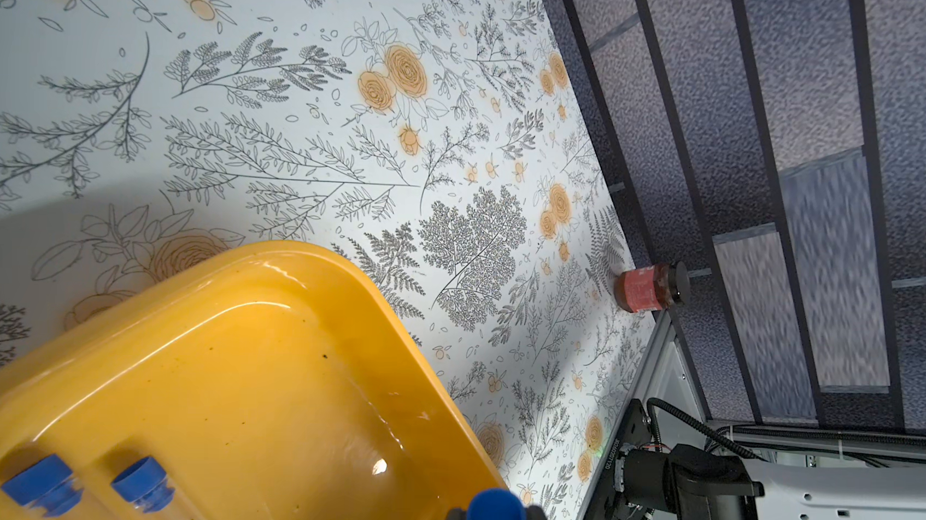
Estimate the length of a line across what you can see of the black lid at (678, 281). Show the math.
Physical span ≈ 5.2 cm
Edge pixels: (678, 261), (678, 304)
Apparent span = 304 − 261 = 43 px
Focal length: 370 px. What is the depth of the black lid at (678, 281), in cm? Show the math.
Depth = focal length × physical span / apparent span = 370 × 5.2 / 43 = 44.7 cm
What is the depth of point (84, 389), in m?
0.155
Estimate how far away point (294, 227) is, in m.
0.227
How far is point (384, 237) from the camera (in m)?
0.271
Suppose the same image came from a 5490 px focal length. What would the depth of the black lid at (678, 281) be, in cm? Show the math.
Depth = focal length × physical span / apparent span = 5490 × 5.2 / 43 = 663.9 cm
